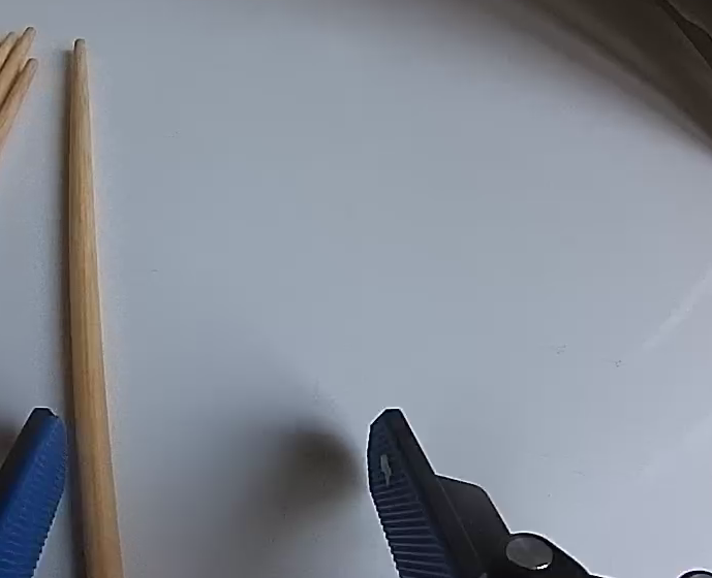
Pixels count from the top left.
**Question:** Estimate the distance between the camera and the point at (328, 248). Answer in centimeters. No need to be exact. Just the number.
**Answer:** 17

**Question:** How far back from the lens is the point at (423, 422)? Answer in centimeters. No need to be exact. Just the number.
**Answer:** 14

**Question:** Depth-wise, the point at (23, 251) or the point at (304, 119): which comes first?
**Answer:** point at (23, 251)

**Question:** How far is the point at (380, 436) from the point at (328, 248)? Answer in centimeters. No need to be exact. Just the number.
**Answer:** 6

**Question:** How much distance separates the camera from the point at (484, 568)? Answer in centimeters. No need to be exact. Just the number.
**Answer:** 8

